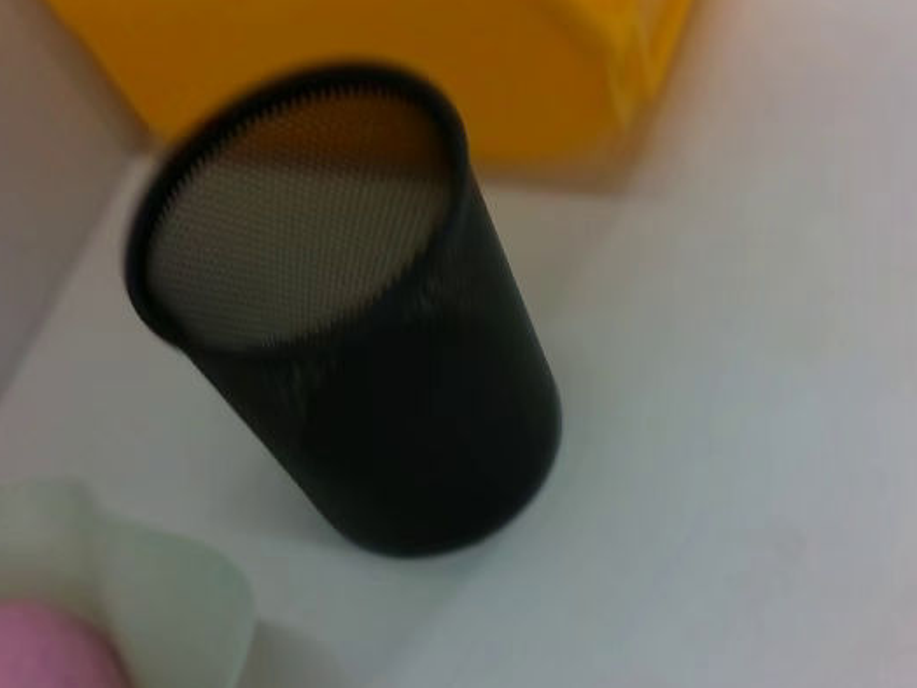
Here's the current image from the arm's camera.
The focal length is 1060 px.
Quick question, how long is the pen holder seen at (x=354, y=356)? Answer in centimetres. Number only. 12.7
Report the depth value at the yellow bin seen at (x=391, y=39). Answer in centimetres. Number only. 31.5
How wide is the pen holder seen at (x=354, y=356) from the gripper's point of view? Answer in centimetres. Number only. 7.4
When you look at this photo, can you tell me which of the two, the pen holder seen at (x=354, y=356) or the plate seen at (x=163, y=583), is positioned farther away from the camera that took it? plate
